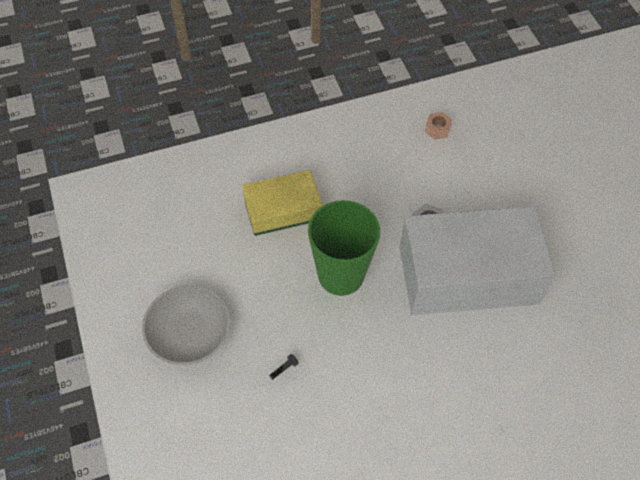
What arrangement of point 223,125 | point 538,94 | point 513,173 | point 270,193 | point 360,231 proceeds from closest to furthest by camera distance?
point 360,231 → point 270,193 → point 513,173 → point 538,94 → point 223,125

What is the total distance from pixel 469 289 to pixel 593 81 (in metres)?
0.44

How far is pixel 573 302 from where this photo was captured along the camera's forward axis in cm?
93.4

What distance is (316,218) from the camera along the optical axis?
0.88m

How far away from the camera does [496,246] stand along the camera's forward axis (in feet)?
2.92

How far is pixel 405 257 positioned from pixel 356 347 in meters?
0.12

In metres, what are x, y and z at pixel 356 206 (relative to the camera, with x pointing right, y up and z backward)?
(0.041, 0.038, -0.882)

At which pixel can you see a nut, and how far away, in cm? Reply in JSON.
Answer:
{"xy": [436, 130], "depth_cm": 104.7}

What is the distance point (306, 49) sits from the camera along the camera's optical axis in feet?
7.40

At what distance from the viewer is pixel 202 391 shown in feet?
2.86

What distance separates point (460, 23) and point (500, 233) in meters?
1.57

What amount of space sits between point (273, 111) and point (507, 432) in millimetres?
1440

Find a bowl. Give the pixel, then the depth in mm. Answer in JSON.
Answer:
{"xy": [185, 325], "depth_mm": 909}

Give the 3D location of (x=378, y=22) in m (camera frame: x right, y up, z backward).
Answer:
(0.175, 0.649, -2.315)

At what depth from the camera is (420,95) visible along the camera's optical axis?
1.10 m

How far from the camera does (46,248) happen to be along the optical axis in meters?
1.90

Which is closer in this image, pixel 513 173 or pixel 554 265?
pixel 554 265

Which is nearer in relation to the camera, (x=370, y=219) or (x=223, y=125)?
(x=370, y=219)

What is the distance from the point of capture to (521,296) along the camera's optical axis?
2.976ft
